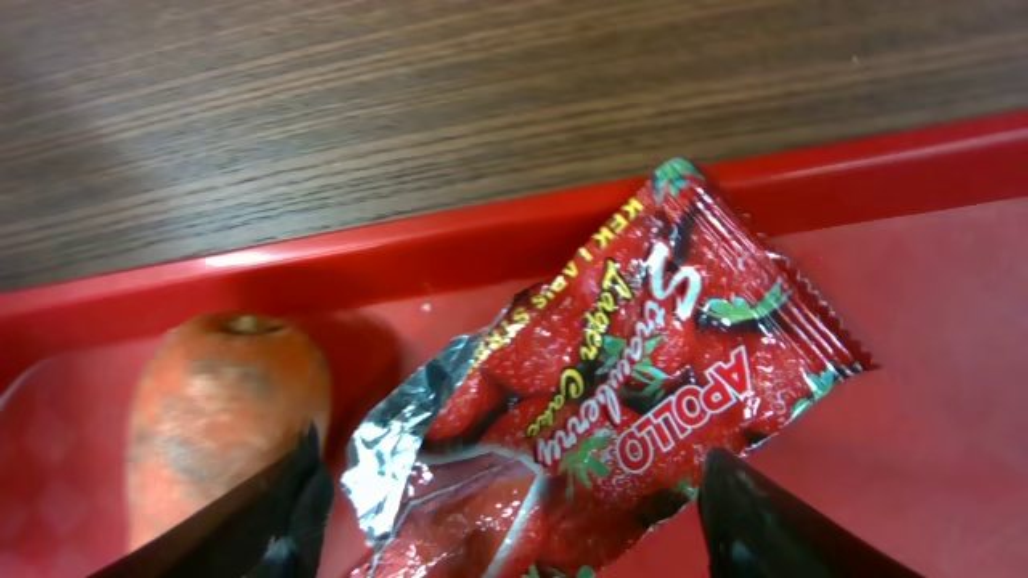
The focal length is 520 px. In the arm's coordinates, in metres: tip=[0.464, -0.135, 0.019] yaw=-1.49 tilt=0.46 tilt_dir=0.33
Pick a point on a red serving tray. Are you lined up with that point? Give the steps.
Red serving tray: pixel (893, 209)
Going straight down, the gripper lands at: (512, 468)
Gap right in the picture ≈ 0.075 m
Gap up in the picture ≈ 0.051 m
Picture right, in the arm's axes = (cos(yaw), sin(yaw)) = (cos(-1.49), sin(-1.49)) = (0.081, -0.997)
Picture up, in the arm's axes = (-sin(yaw), cos(yaw)) = (0.997, 0.081)
Move = gap right * picture right + gap up * picture up = 0.075 * (0.081, -0.997) + 0.051 * (0.997, 0.081) = (0.057, -0.071) m
Goal = tip + move = (0.464, -0.135) + (0.057, -0.071) = (0.521, -0.206) m
Distance to move = sqrt(0.057^2 + (-0.071)^2) = 0.091 m
Lined up (within 0.02 m)? 0.091 >= 0.02, so no
